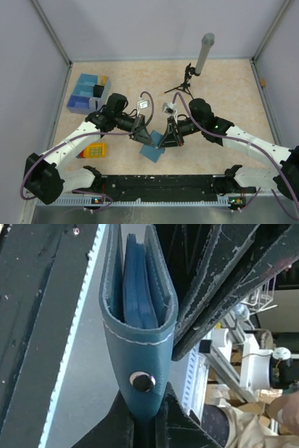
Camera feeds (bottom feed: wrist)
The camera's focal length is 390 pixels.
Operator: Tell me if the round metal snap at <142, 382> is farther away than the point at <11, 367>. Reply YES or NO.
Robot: NO
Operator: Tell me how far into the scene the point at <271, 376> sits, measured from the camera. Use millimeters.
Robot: Approximately 1058 millimeters.
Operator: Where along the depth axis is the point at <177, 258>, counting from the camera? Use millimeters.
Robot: Somewhere near 152 millimeters.
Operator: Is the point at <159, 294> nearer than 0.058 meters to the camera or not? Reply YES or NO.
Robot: NO
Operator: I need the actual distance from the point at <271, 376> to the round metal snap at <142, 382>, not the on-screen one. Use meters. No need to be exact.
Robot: Straight line: 1.02 meters.
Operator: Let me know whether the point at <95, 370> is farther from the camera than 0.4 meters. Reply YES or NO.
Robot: YES
